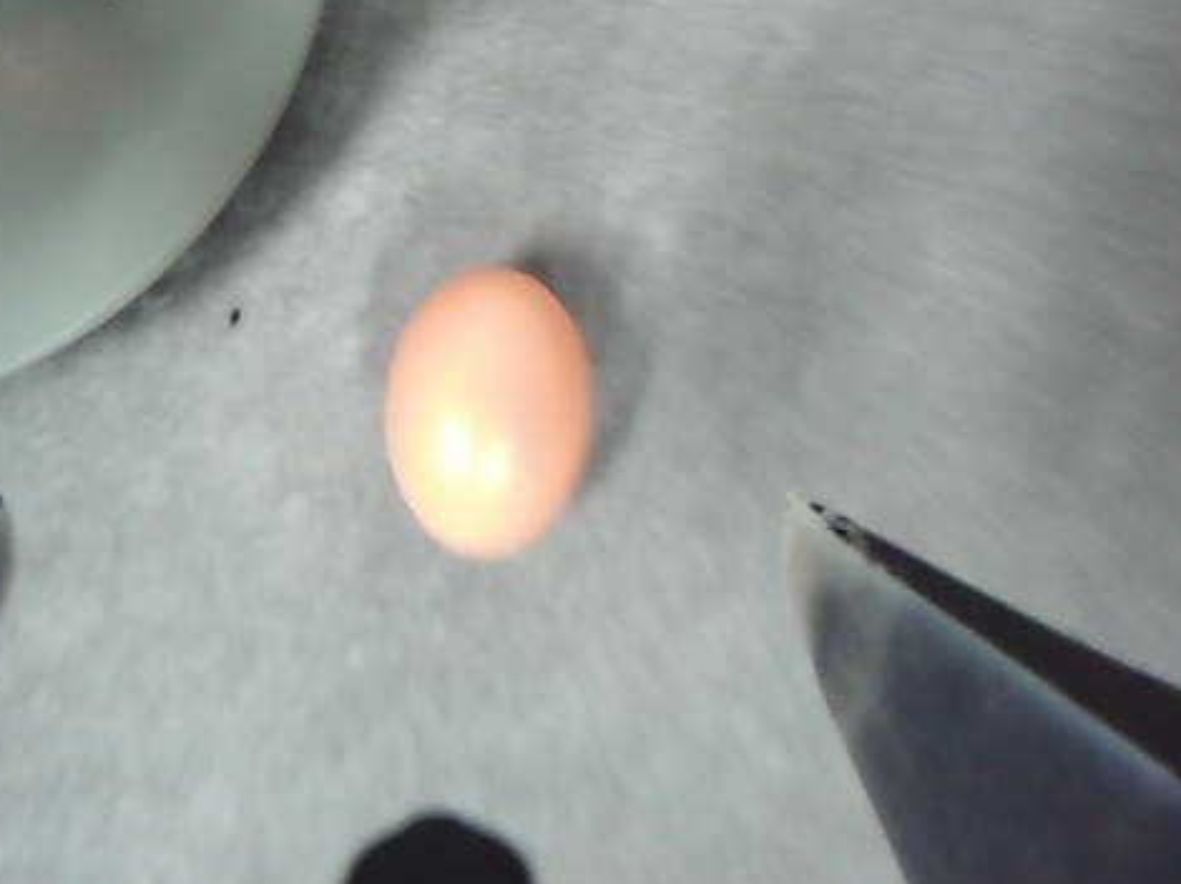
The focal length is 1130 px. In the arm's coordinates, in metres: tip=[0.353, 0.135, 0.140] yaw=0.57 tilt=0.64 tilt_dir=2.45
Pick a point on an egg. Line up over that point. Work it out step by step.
Egg: pixel (486, 408)
Going straight down, the gripper lands at: (529, 547)
Offset right in the picture ≈ -0.007 m
Offset up in the picture ≈ 0.027 m
Picture right, in the arm's axes = (cos(yaw), sin(yaw)) = (cos(0.57), sin(0.57)) = (0.842, 0.540)
Picture up, in the arm's axes = (-sin(yaw), cos(yaw)) = (-0.540, 0.842)
Move = offset right * picture right + offset up * picture up = -0.007 * (0.842, 0.540) + 0.027 * (-0.540, 0.842) = (-0.020, 0.019) m
Target = tip + move = (0.353, 0.135) + (-0.020, 0.019) = (0.333, 0.154) m
Length of the move = sqrt((-0.020)^2 + 0.019^2) = 0.028 m
Lined up already (within 0.02 m)? 0.028 >= 0.02, so no
